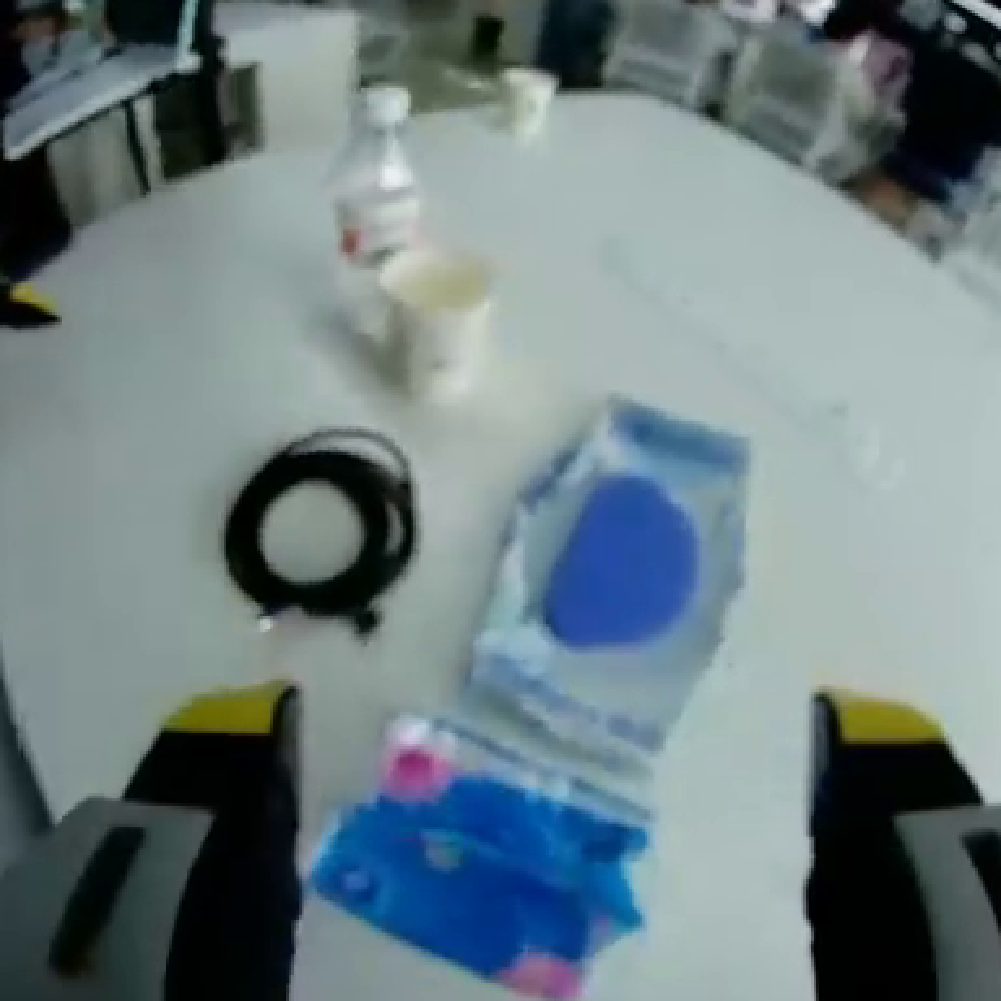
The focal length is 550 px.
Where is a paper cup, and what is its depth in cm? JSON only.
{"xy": [435, 287], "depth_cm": 31.4}
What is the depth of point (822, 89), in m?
1.69
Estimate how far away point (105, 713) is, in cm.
19.6
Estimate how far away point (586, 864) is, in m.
0.19
